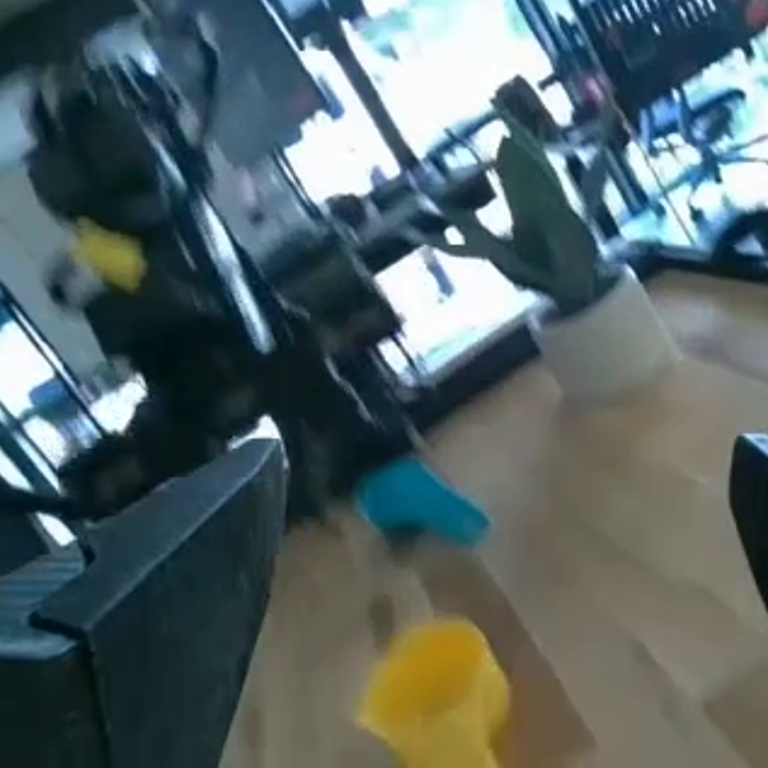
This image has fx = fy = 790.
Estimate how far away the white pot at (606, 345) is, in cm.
63.1
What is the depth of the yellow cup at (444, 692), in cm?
41.4
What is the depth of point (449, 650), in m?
0.407
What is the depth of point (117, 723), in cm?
6.3
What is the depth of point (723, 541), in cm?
41.9
